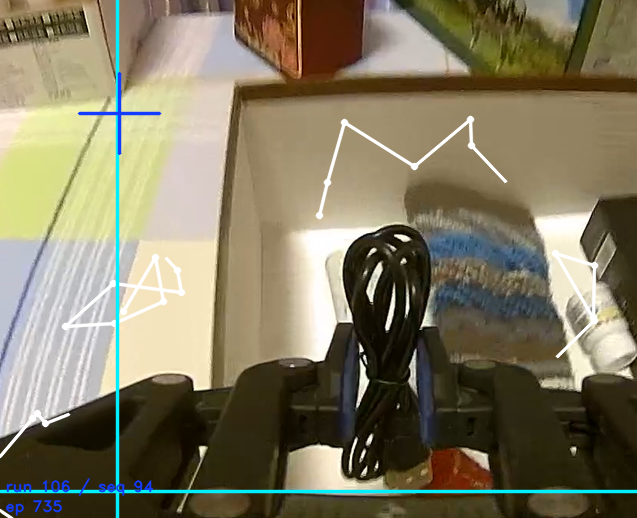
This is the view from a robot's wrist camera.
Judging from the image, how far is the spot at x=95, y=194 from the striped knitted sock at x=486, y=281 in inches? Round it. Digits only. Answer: 11
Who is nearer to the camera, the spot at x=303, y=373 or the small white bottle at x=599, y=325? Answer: spot at x=303, y=373
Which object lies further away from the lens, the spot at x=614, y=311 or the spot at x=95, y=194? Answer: spot at x=95, y=194
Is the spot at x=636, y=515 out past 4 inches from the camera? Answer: No
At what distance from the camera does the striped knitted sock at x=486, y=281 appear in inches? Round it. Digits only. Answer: 11
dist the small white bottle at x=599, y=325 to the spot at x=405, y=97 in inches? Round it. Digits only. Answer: 6
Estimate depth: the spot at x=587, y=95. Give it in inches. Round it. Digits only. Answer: 11
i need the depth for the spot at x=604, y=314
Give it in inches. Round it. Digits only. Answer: 11
